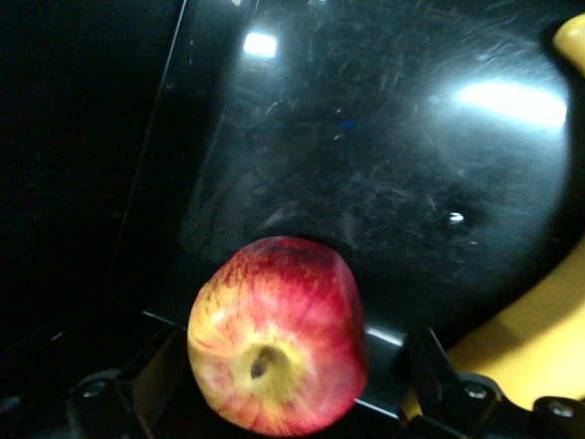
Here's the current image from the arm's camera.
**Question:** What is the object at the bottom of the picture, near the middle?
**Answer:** It is a red and yellow apple.

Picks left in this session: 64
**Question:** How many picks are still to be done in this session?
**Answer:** There are 64 picks left in this session.

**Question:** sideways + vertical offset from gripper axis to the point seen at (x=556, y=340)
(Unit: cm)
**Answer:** Right 10.1 cm and up 1.1 cm

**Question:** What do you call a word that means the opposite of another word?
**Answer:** A word with the opposite meaning is called an antonym.

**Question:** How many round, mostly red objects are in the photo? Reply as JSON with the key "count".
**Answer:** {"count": 1}

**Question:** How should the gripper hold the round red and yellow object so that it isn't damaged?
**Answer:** Gently, to avoid bruising it

